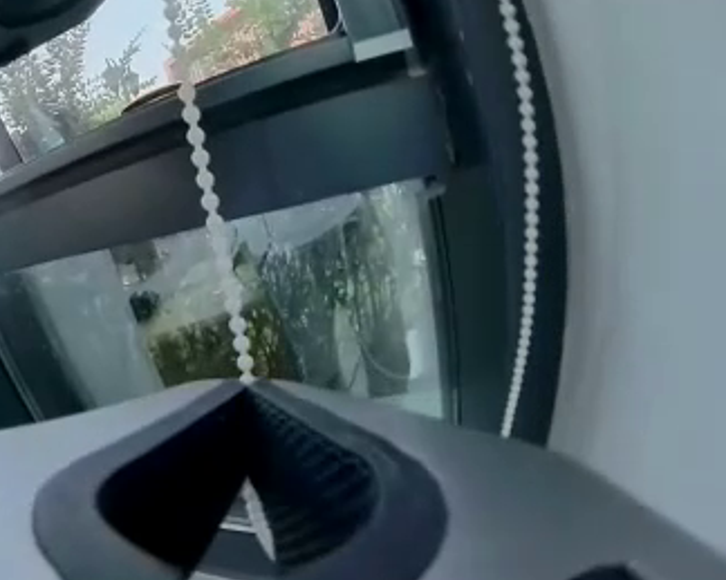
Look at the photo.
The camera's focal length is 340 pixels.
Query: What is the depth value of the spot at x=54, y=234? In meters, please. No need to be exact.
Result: 0.22 m
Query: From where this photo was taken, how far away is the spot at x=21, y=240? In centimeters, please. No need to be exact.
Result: 22 cm
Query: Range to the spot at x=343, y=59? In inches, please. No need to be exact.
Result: 6 in
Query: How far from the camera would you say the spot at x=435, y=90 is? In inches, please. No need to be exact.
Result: 7 in
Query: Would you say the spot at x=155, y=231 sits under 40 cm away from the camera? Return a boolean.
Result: True
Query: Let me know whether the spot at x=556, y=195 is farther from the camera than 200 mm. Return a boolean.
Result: False
